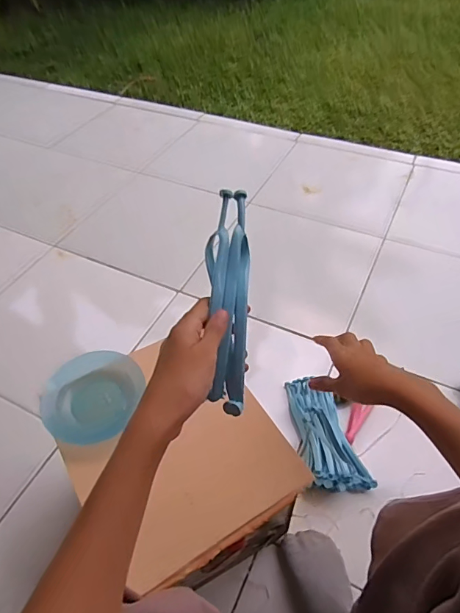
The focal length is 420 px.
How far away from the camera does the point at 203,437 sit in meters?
0.509

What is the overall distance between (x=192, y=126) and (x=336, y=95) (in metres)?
0.903

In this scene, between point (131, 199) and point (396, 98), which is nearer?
point (131, 199)

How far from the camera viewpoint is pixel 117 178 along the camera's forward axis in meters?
1.295

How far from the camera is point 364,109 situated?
1.974 m

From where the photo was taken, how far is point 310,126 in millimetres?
1949

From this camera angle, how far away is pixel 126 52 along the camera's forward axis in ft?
7.692

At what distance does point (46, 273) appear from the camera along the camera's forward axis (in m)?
1.047

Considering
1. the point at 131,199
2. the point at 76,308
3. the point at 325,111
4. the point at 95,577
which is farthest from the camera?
the point at 325,111

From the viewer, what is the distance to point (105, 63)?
229.0 centimetres

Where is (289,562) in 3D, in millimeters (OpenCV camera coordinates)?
(88, 377, 616)

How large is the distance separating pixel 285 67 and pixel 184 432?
2.299 meters

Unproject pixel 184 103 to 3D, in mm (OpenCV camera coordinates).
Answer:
(-222, -996, 2053)

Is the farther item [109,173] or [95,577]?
[109,173]

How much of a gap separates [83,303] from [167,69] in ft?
5.603

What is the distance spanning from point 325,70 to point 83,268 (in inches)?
73.41

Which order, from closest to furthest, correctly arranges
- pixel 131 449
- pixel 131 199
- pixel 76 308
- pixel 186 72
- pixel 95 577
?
1. pixel 95 577
2. pixel 131 449
3. pixel 76 308
4. pixel 131 199
5. pixel 186 72

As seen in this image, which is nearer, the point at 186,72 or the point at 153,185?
the point at 153,185

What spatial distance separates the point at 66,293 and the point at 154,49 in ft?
6.258

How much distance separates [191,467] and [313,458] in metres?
0.274

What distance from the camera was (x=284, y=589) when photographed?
61.0 centimetres

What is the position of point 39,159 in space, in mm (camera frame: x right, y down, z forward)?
(-651, -500, 1429)

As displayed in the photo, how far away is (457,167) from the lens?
121.4 cm
